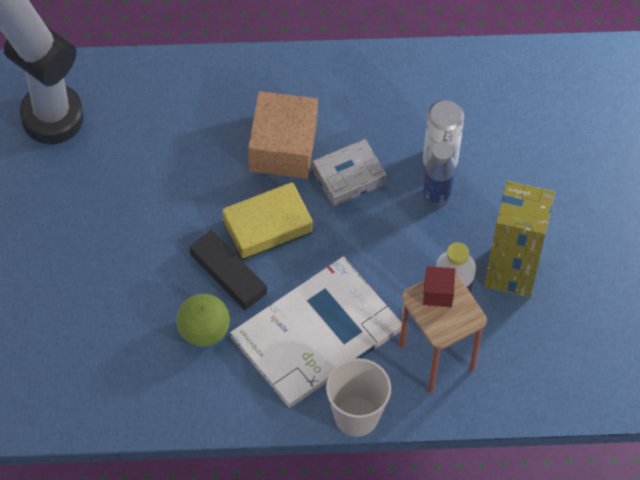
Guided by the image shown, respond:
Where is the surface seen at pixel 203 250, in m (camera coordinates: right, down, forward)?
(-0.171, 0.015, 3.014)

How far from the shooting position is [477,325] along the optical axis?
281.4 centimetres

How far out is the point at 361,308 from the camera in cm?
298.5

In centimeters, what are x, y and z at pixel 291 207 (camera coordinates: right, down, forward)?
(-4.2, -4.8, 303.9)

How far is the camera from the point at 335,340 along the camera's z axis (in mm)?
2960

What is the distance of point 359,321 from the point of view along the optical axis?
2975mm

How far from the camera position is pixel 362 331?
296.8cm

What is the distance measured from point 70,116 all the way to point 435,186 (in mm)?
564

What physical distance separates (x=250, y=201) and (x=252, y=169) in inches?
3.09

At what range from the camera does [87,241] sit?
3.049 m

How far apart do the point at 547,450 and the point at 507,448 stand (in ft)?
0.229

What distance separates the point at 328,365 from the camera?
2941mm

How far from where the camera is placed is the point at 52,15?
13.188ft

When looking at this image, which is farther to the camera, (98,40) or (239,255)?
(98,40)

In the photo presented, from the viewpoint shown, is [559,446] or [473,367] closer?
[473,367]

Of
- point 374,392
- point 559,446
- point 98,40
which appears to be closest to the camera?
point 374,392

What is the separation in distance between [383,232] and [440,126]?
0.186 metres
